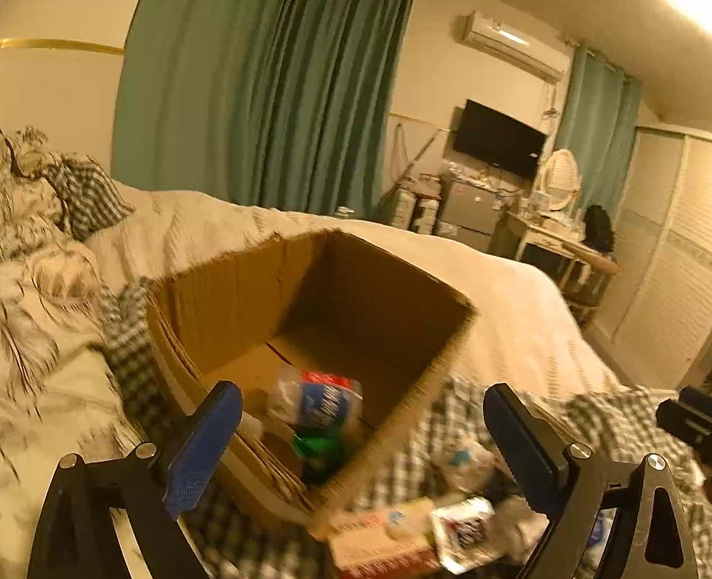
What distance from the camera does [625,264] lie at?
196.0 cm

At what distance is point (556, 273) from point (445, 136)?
131.7 centimetres

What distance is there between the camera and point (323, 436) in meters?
0.28

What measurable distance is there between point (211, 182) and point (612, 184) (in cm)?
322.1

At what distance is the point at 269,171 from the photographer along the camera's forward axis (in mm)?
2326

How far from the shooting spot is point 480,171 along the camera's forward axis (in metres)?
2.19

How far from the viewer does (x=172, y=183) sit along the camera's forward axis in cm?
123.3

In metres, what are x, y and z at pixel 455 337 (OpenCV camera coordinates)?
(0.090, 0.044, 0.274)

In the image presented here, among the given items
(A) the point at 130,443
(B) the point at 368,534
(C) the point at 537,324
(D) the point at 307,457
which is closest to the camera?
(A) the point at 130,443

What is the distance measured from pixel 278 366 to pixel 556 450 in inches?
14.12

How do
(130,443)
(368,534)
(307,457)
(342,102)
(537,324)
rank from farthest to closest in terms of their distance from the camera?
(342,102), (537,324), (307,457), (368,534), (130,443)

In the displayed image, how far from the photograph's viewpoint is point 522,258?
81.95 inches

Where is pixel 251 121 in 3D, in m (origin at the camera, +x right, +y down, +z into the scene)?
(-0.757, -1.216, 1.957)

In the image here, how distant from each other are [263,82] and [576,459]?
100.20 inches

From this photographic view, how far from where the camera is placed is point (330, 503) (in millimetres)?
140

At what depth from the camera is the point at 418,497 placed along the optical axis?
26.4 centimetres

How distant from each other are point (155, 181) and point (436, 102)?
6.442 feet

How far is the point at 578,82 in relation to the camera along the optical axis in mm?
1698

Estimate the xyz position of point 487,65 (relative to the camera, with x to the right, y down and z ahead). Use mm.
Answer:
(1003, -1756, 1826)

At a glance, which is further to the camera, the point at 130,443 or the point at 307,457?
the point at 307,457

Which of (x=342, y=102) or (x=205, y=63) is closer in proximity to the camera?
(x=205, y=63)

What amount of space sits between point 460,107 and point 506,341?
2.16 meters

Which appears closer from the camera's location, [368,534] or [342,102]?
[368,534]
